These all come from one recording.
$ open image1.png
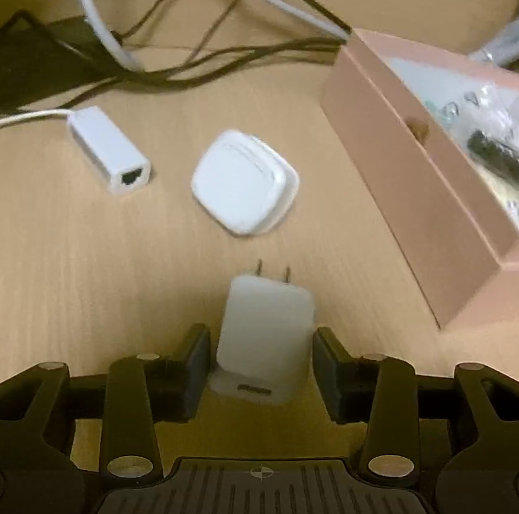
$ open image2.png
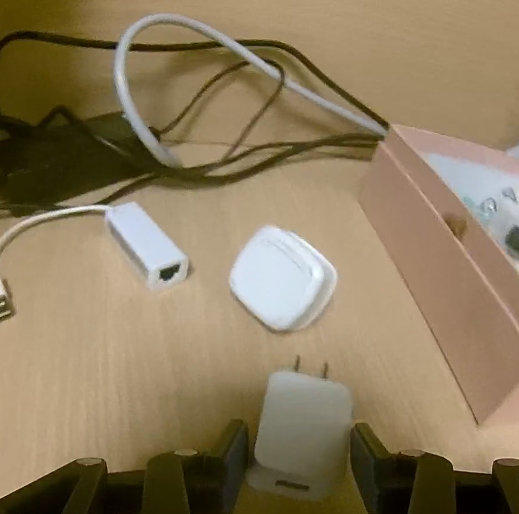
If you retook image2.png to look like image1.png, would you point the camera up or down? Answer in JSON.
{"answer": "down"}
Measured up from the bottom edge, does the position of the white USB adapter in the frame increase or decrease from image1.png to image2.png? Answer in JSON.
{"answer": "decrease"}
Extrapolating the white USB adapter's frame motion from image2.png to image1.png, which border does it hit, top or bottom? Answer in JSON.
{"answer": "top"}
